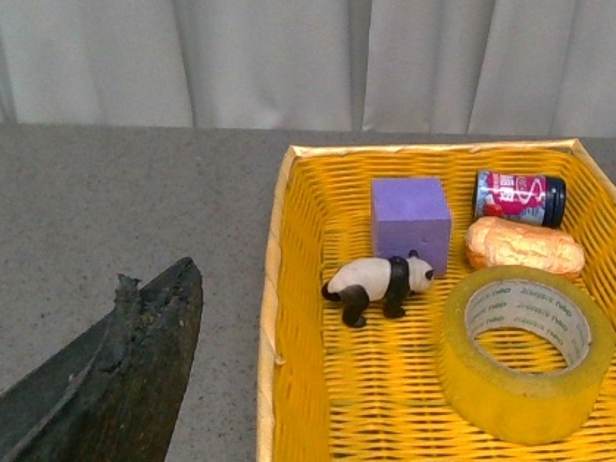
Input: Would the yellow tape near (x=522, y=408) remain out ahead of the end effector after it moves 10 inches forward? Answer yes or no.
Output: No.
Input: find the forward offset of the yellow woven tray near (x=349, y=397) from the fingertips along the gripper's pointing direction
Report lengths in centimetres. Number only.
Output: 18.1
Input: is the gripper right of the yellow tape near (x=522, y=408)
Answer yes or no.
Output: No.
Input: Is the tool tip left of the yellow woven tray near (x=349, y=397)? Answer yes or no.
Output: No.
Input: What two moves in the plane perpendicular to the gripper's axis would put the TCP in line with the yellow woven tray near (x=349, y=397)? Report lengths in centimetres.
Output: left by 3.4 / down by 25.6
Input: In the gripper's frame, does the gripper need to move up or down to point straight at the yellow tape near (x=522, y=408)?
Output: down
